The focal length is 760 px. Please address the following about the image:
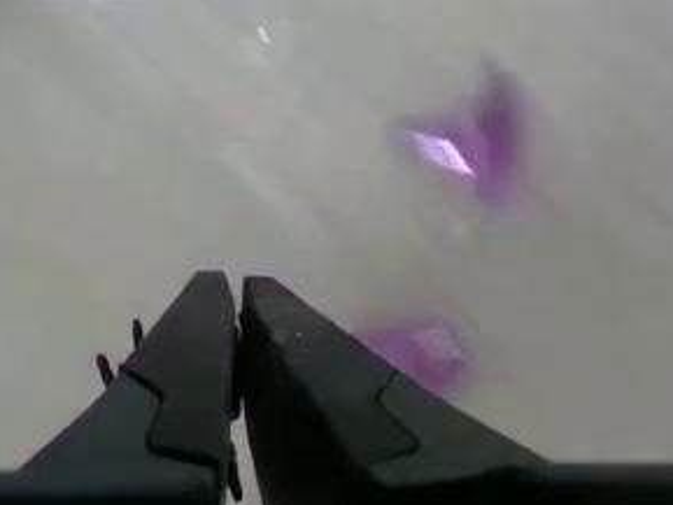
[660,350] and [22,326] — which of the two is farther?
[22,326]

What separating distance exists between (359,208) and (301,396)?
0.081m

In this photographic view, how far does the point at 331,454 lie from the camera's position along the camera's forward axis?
0.069 meters

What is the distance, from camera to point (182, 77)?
0.538 ft

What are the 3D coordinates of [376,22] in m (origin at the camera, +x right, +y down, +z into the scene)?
(0.007, -0.045, 0.152)

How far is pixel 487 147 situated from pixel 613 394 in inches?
1.87

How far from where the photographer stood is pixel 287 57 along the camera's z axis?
0.515 feet

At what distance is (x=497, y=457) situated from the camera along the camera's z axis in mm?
66

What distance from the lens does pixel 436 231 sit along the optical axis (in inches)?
5.93

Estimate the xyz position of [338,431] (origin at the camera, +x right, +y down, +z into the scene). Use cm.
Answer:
(0.0, 1.5, 6.8)

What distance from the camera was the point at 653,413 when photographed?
0.467 ft

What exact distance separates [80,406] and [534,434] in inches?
3.87

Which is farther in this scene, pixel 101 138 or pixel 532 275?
pixel 101 138

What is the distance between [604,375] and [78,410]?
11.2 cm

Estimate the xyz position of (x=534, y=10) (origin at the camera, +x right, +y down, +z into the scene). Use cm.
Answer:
(3.5, -4.4, 14.4)

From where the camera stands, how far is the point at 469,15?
0.147 m

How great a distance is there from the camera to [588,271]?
144 millimetres

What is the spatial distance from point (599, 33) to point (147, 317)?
10.6cm

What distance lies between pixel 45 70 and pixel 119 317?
63mm

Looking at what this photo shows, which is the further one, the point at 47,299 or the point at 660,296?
the point at 47,299

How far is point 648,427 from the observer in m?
0.143
